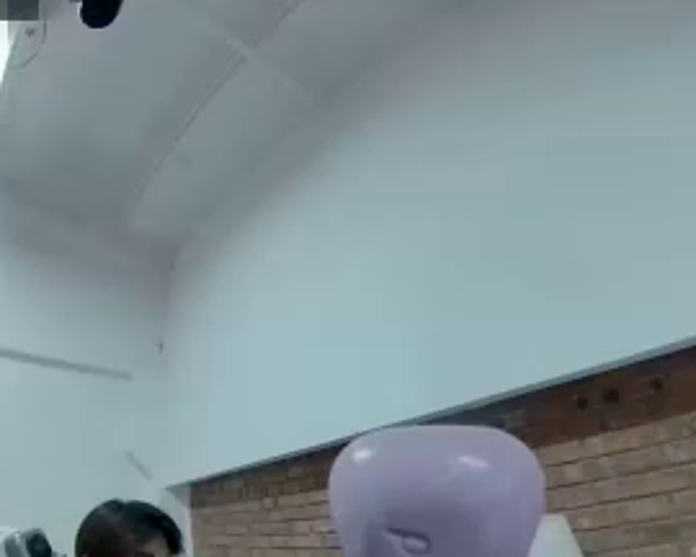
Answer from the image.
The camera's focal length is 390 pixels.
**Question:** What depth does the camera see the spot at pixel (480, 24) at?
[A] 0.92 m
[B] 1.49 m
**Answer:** B

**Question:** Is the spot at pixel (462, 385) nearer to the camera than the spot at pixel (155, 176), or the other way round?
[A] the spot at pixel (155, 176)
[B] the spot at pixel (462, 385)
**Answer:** B

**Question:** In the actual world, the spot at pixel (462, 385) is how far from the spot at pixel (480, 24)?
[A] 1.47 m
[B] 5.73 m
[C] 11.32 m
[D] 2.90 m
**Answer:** A

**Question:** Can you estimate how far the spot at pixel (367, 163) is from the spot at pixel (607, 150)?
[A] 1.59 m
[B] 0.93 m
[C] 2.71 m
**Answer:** B

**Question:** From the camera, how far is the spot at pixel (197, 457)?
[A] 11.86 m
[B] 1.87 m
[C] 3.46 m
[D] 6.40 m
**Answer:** B

